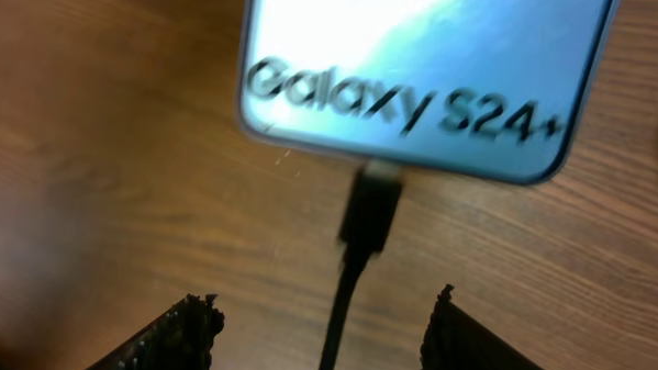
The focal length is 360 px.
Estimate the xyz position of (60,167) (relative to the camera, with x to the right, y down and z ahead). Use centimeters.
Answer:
(-26.0, -1.7, 33.9)

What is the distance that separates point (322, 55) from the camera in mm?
78

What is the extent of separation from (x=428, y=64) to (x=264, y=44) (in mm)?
36

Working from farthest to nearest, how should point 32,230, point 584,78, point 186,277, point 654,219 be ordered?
point 32,230
point 186,277
point 654,219
point 584,78

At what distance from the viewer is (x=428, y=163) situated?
0.264 feet

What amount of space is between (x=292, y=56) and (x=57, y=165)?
1.201 feet

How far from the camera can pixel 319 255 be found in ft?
0.91

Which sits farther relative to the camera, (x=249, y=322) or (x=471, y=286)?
(x=249, y=322)

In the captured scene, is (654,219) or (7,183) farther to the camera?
(7,183)

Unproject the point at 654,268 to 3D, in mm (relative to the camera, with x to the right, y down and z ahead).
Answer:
(209, 54, 230)

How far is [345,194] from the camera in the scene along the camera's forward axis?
0.909ft

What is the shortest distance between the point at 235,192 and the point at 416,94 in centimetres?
24.1

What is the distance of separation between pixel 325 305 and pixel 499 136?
0.22 m

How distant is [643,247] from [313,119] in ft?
0.86

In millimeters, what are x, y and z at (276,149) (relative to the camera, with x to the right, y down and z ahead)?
(-43, -29, 293)

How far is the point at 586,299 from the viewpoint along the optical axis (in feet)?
0.77

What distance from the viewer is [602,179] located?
0.791ft

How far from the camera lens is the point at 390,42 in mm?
76

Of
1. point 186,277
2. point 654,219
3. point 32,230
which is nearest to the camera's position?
point 654,219

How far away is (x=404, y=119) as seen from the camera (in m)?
0.08

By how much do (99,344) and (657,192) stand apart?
0.45 m

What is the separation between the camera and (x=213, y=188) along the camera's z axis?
0.30 meters

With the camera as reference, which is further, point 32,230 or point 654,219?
point 32,230
